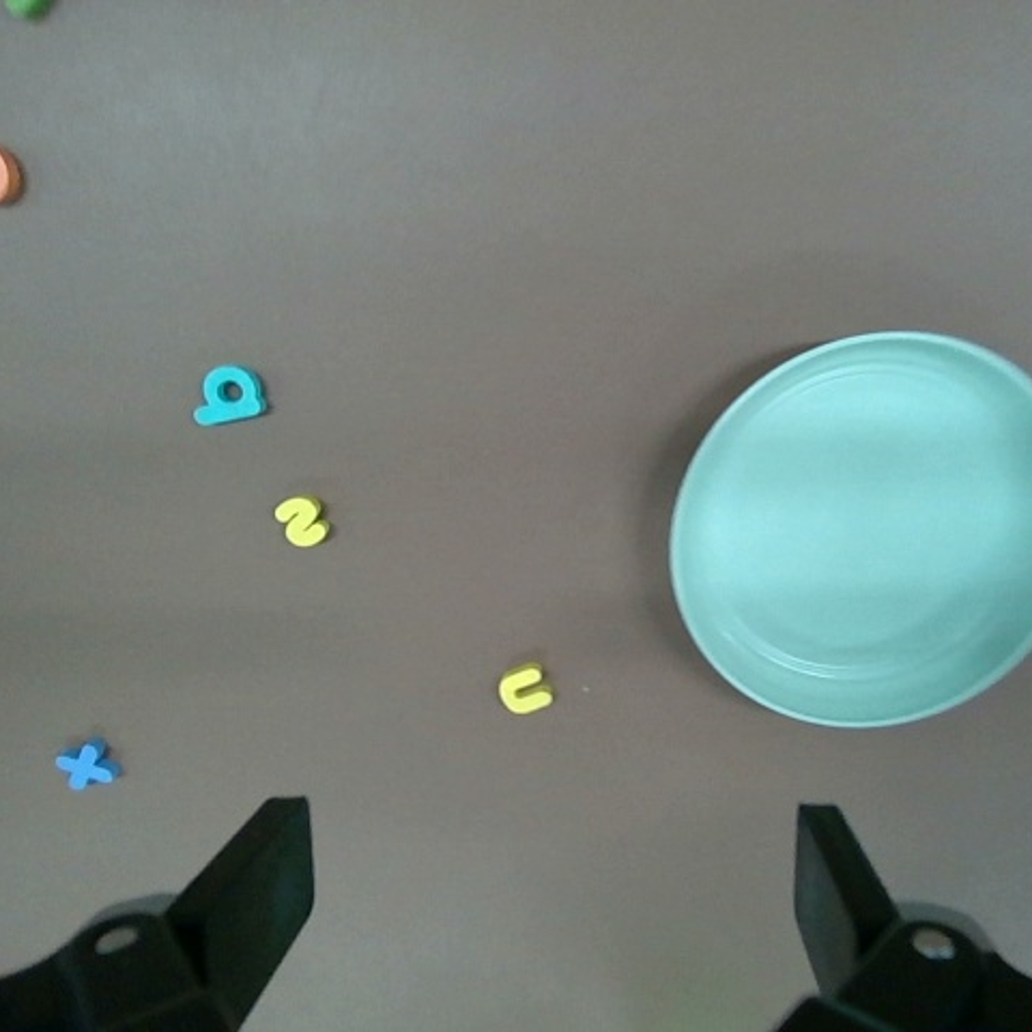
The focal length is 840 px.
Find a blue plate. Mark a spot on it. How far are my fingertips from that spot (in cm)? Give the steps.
Where the fingertips would meet: at (561, 822), depth ≈ 16.4 cm
Blue plate: at (880, 517), depth ≈ 41.3 cm
Forward = object depth - fingertip depth = 41.3 - 16.4 = 24.9 cm
Right of the fingertips ≈ 14.2 cm
Down from the fingertips ≈ -6.1 cm
Distance = sqrt(forward^2 + right^2 + down^2) = sqrt(24.9^2 + 14.2^2 + (-6.1)^2) = 29.3 cm
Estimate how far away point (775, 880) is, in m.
0.482
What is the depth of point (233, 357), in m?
0.387
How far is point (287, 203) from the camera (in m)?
0.368
